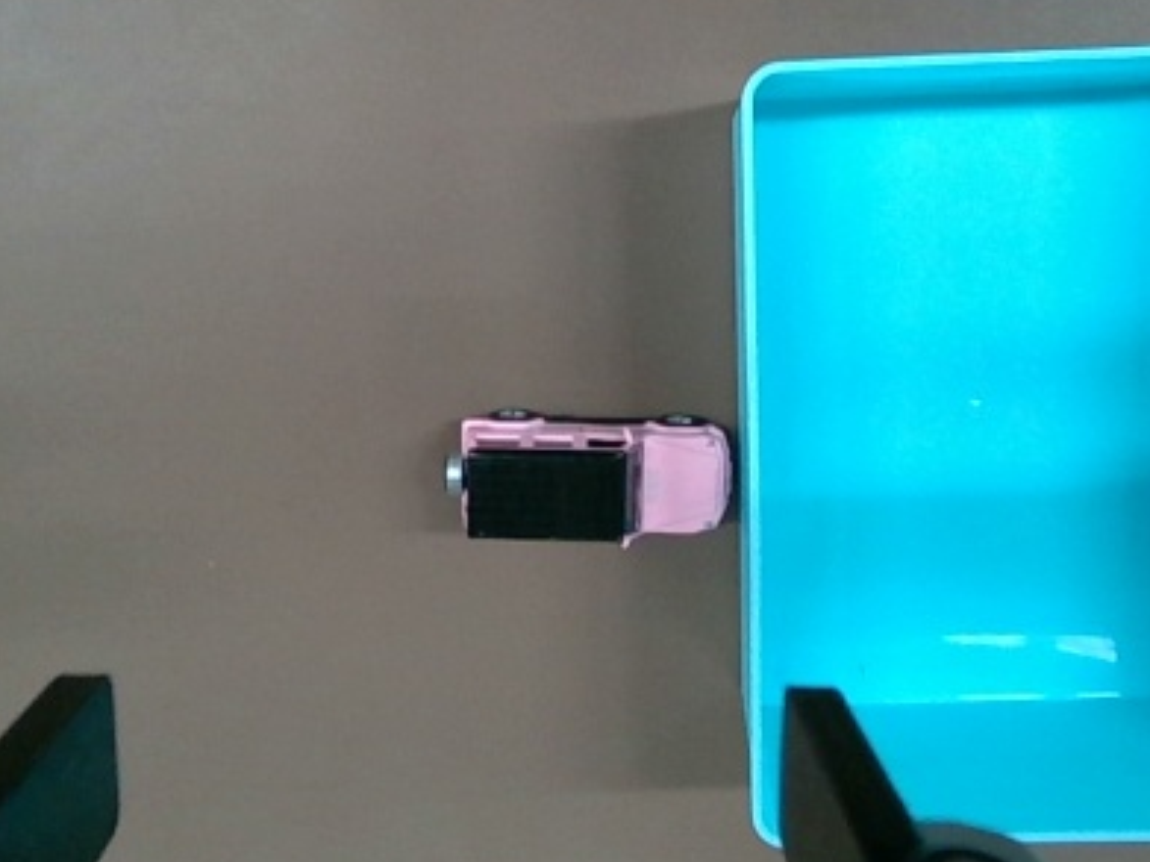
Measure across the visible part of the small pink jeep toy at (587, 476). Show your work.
Physical size ≈ 5.6 cm
Edge pixels: (585, 541), (590, 417)
Apparent size = sqrt((590 - 585)^2 + (541 - 417)^2) = 124 px
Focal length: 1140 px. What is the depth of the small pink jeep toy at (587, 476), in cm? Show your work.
Depth = focal length * physical size / apparent size = 1140 * 5.6 / 124 = 51.5 cm
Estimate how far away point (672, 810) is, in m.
0.575
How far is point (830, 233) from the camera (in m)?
0.533
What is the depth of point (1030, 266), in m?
0.532
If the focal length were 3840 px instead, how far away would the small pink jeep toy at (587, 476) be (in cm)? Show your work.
Depth = focal length * physical size / apparent size = 3840 * 5.6 / 124 = 173.4 cm
